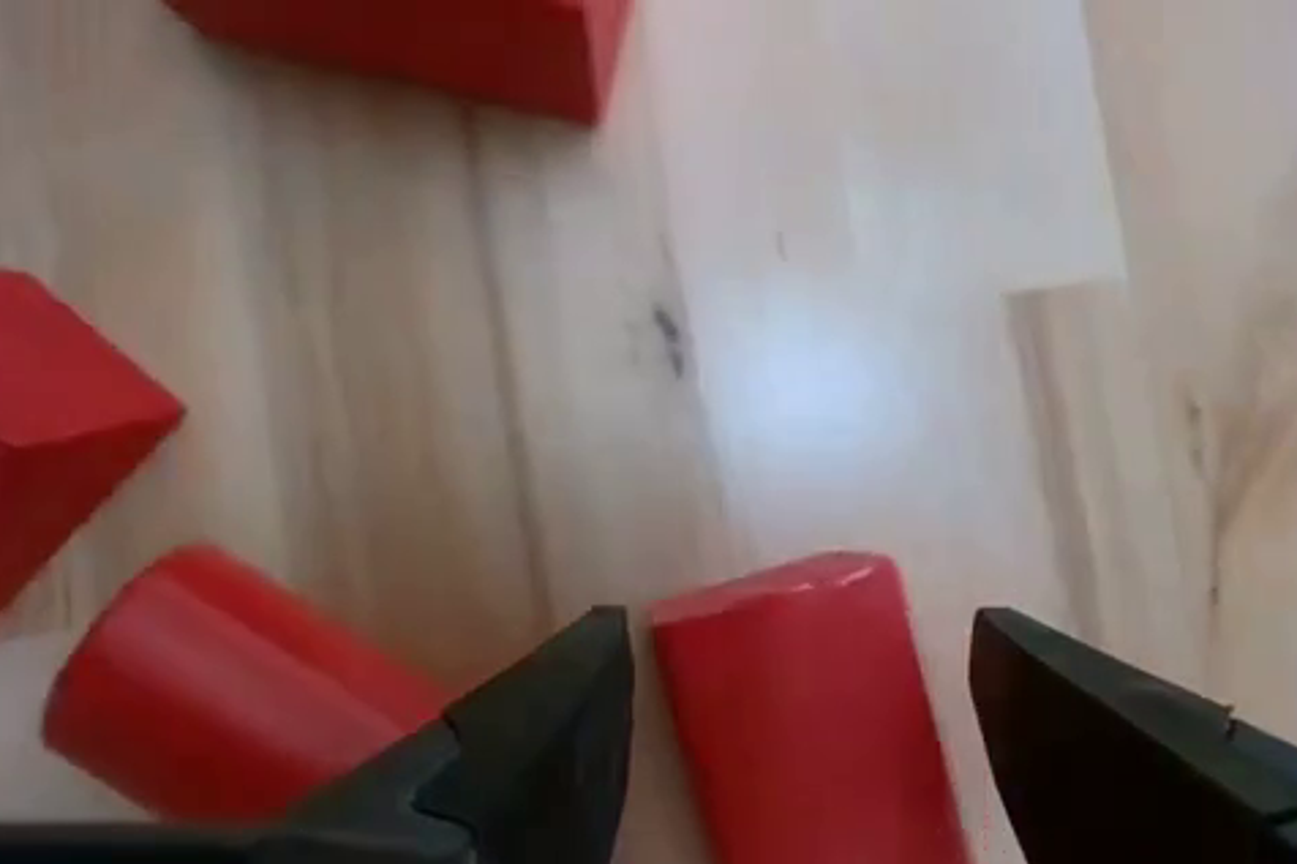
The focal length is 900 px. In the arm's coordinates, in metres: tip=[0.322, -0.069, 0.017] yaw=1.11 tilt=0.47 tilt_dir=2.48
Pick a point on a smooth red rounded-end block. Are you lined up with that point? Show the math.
Smooth red rounded-end block: at (791, 737)
Going straight down, the gripper lands at: (827, 652)
Error right in the picture ≈ -0.006 m
Error up in the picture ≈ -0.008 m
Picture right, in the arm's axes = (cos(yaw), sin(yaw)) = (cos(1.11), sin(1.11)) = (0.445, 0.896)
Picture up, in the arm's axes = (-sin(yaw), cos(yaw)) = (-0.896, 0.445)
Move = error right × picture right + error up × picture up = -0.006 × (0.445, 0.896) + (-0.008) × (-0.896, 0.445) = (0.004, -0.009) m
New position = tip + move = (0.322, -0.069) + (0.004, -0.009) = (0.326, -0.078) m
Distance to move = √(0.004² + (-0.009)²) = 0.010 m
Lined up (within 0.02 m)? 0.010 < 0.02, so yes
